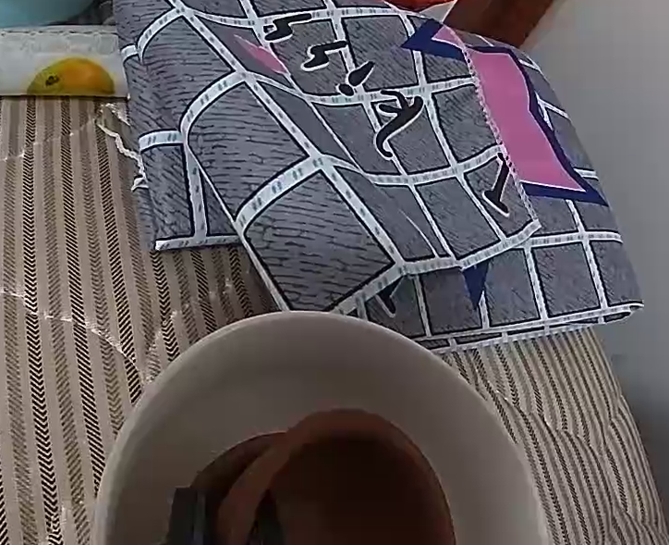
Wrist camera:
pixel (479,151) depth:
0.276 m.
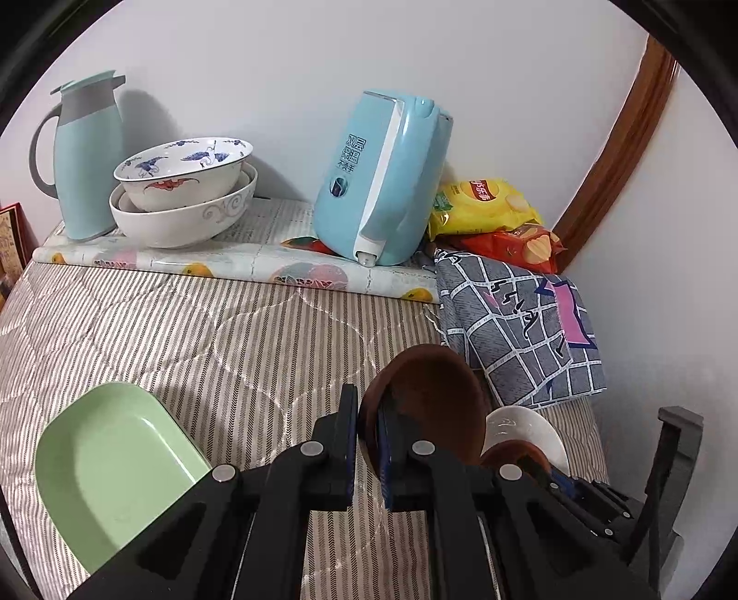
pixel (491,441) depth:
0.210 m.
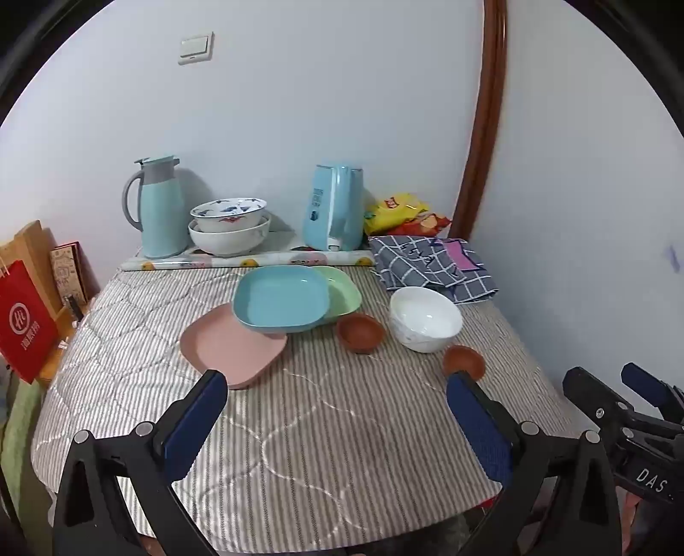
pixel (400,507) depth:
0.213 m.
